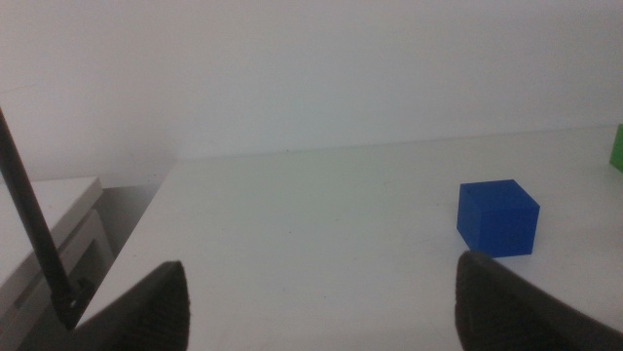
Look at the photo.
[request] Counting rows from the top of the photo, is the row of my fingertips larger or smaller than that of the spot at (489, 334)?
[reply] The row number is smaller for the fingertips.
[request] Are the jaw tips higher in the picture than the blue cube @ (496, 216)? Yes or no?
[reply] No.
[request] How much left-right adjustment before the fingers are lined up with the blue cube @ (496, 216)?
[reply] 15.3 centimetres right to line up with the blue cube @ (496, 216).
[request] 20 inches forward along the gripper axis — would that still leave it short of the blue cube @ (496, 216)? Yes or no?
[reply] No.
